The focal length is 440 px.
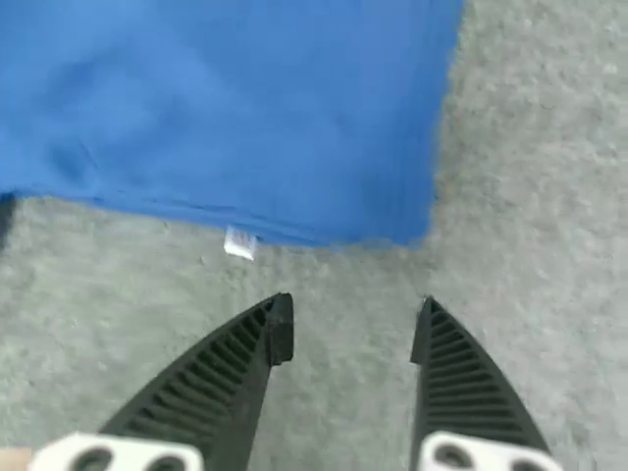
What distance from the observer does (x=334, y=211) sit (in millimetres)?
235

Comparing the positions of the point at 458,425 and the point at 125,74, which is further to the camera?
the point at 125,74

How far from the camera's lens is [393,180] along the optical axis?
0.240m

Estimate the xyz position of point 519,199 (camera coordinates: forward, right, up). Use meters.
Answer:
(0.256, 0.113, 0.021)

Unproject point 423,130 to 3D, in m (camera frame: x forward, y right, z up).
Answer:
(0.242, 0.054, 0.058)

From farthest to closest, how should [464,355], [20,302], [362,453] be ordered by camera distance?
[362,453] → [20,302] → [464,355]

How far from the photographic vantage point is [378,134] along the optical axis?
0.238 metres

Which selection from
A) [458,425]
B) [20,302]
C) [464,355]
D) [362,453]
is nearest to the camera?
[458,425]

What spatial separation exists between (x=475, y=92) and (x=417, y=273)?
0.105m

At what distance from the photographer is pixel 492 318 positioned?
26.0 centimetres

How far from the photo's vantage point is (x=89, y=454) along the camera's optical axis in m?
0.070

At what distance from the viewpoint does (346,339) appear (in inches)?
9.54

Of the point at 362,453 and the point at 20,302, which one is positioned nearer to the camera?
the point at 20,302

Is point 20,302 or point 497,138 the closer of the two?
point 20,302

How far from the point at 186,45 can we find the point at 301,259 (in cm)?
12.2

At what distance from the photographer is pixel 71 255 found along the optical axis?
0.718 feet

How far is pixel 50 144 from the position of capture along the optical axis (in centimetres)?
21.3

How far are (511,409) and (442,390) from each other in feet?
0.044

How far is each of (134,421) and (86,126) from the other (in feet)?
0.592

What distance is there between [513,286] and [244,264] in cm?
15.6

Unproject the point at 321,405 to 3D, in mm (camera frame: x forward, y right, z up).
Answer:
(238, -1, -91)

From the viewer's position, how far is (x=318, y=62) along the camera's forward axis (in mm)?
231
